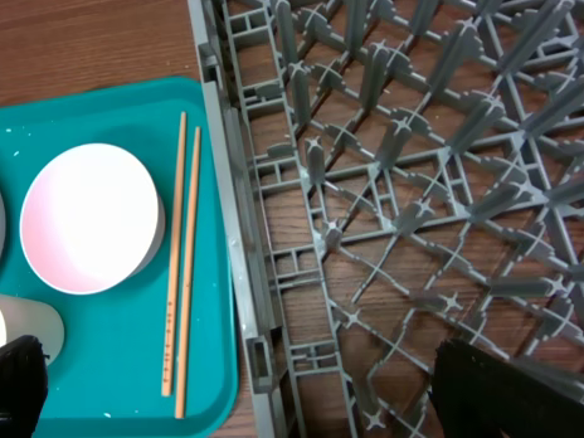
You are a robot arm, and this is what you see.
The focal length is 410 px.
**in the frame, does the dish rack at pixel (424,108) sit left or right of the pale round plate at pixel (92,213)?**
Right.

**Would advancing the gripper 7 inches along its pointing direction carry the fingertips beyond the point level with the dish rack at pixel (424,108)? Yes or no?**
No.

**In the displayed image, does the pale round plate at pixel (92,213) lie down or up relative to the dish rack at pixel (424,108)?**
Down.

